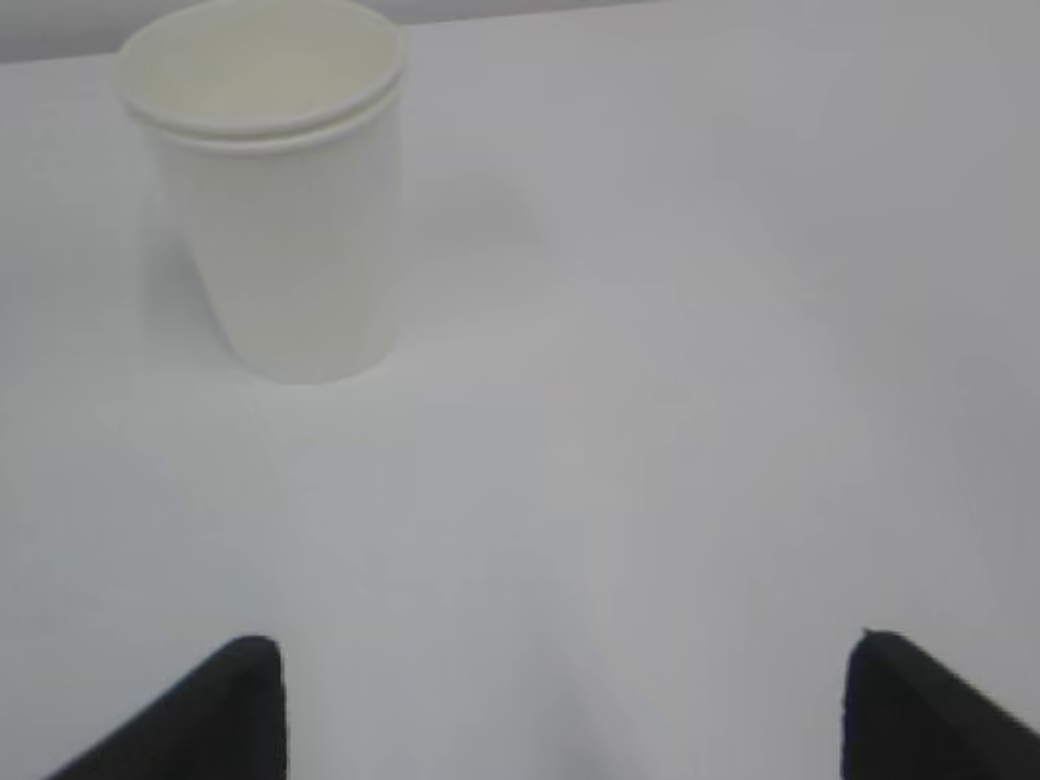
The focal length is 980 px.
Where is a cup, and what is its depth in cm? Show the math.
Position in the image: (277, 187)
Edges: (165, 192), (399, 192)
Apparent size = 399 - 165 = 234 px
Actual size ~ 5.9 cm
Distance from the camera = focal length * actual size / apparent size = 980 * 5.9 / 234 = 24.7 cm
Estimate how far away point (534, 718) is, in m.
0.21
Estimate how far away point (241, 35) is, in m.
0.27
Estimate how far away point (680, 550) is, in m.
0.24
